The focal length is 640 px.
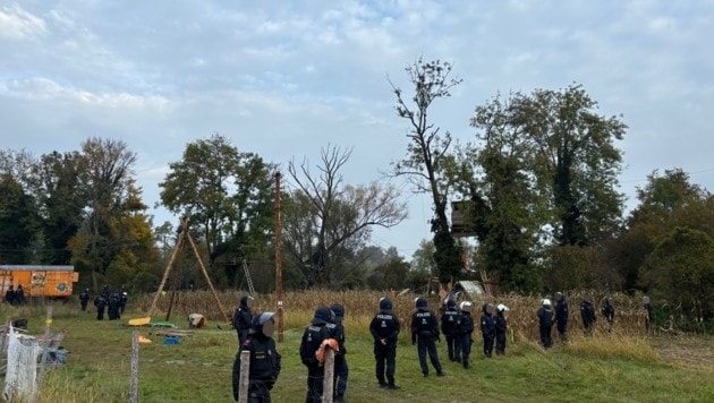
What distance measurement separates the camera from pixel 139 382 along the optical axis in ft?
41.2

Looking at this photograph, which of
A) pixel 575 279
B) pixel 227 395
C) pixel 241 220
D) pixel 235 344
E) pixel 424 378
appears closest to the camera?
pixel 227 395

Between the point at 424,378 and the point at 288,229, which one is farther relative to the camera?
the point at 288,229

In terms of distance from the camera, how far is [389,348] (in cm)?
1298

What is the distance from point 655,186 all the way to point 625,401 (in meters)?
42.5

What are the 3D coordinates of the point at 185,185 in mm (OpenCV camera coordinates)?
(-14674, -1404, 54750)

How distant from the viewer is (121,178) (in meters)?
58.6

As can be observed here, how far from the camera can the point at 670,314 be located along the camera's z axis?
2764cm

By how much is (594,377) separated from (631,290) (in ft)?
90.5

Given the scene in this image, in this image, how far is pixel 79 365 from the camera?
49.6ft

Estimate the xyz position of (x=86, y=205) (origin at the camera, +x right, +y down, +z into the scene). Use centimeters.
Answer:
(-2462, 36, 5834)

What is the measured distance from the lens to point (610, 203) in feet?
155

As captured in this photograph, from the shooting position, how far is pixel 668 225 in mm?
37438

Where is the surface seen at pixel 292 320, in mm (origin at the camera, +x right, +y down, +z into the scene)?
(-2674, 4993, 26750)

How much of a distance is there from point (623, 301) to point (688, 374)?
11485 millimetres

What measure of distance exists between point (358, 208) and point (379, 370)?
45.9m

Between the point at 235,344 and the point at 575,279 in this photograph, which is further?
the point at 575,279

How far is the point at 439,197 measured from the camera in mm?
40844

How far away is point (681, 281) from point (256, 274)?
38672 mm

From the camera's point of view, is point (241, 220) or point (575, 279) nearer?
point (575, 279)

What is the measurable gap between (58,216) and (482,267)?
40.1 metres

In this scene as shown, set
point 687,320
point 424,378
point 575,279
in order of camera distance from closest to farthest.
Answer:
point 424,378
point 687,320
point 575,279

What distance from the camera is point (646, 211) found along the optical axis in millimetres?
48250
